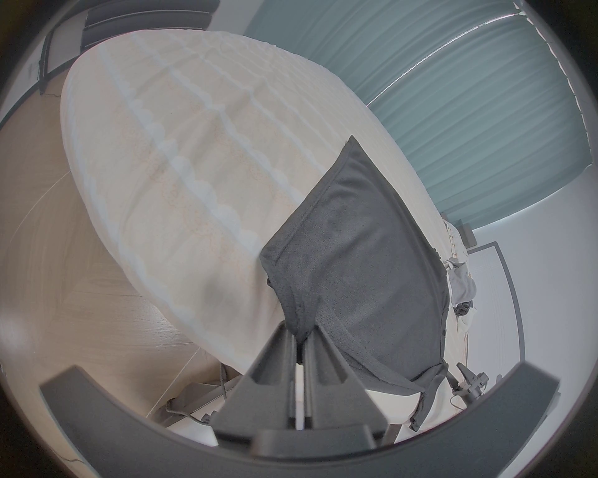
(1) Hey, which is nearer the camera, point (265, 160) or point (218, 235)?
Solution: Point (218, 235)
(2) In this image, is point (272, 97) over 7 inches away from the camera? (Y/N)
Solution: Y
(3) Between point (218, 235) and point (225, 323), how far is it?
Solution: 2.5 inches
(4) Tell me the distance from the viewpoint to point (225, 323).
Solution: 4.0 inches
